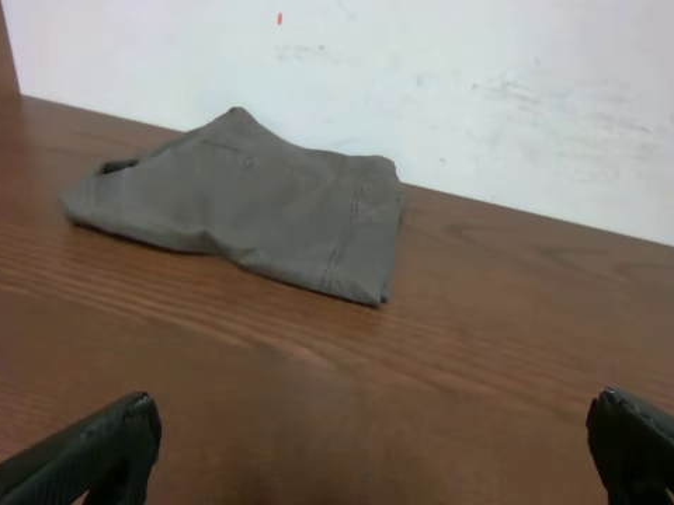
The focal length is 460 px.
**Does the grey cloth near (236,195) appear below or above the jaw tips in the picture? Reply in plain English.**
In the picture, the grey cloth near (236,195) is above the jaw tips.

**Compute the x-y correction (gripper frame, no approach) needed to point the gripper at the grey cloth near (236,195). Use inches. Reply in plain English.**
Aligning the claw with the grey cloth near (236,195) in the gripper frame takes 5.2 inches to the left and 2.7 inches down.

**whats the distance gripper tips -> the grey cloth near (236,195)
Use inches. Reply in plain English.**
The gap between the jaw tips and the grey cloth is about 14.5 inches.

